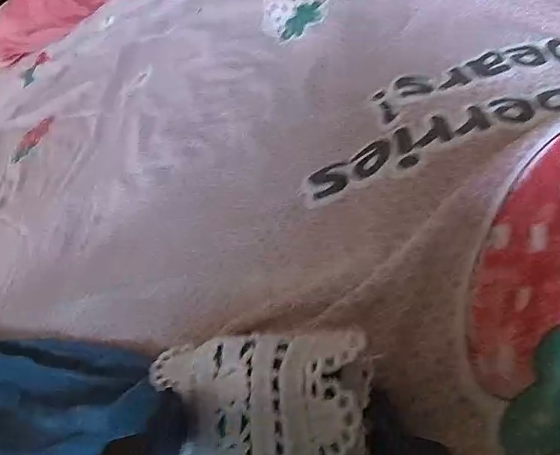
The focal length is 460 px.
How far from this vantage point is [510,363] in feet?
0.32

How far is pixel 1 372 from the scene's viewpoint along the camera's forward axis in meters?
0.19

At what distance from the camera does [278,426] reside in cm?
9.8

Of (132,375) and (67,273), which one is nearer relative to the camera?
(132,375)

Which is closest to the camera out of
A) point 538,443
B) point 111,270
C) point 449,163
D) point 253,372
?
point 538,443

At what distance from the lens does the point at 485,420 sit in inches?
3.64

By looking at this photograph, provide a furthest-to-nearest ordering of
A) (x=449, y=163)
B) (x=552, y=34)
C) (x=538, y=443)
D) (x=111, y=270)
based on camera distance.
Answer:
1. (x=111, y=270)
2. (x=552, y=34)
3. (x=449, y=163)
4. (x=538, y=443)

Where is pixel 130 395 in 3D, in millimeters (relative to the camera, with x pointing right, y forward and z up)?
(-50, 140, -55)

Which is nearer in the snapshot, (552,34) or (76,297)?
(552,34)

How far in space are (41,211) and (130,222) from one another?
0.377 feet

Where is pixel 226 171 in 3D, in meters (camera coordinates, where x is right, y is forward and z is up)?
(-0.026, 0.222, 0.028)

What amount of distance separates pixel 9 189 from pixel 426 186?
0.37 m

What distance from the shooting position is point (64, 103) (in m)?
0.43

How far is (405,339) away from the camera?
118 millimetres

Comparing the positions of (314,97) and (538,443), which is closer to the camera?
(538,443)

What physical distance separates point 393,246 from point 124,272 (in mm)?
134

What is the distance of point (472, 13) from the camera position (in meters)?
0.20

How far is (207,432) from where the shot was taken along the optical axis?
0.10m

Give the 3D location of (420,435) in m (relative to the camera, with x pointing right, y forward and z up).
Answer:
(0.034, 0.099, -0.049)

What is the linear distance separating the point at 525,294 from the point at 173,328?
0.416 feet

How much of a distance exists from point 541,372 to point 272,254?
0.11 m

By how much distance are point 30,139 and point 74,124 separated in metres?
0.09

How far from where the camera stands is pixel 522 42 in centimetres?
17.6
